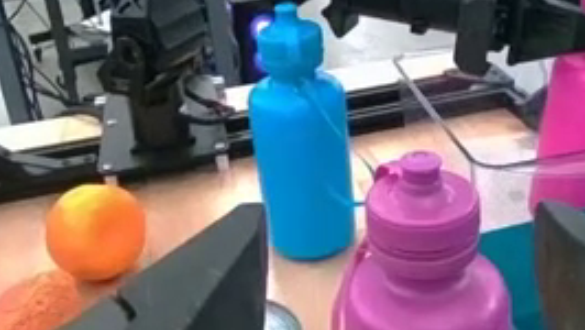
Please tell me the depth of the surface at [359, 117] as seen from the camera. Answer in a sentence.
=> Looking through the camera, the surface at [359, 117] is about 74.4 centimeters away.
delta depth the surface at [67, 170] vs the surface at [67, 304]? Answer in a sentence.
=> The surface at [67, 170] sits deeper in the scene than the surface at [67, 304], by 19.5 centimeters.
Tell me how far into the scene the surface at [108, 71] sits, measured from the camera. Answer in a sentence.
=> Looking through the camera, the surface at [108, 71] is about 68.3 centimeters away.
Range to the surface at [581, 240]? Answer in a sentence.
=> In camera coordinates, the surface at [581, 240] has a depth of 8.8 centimeters.
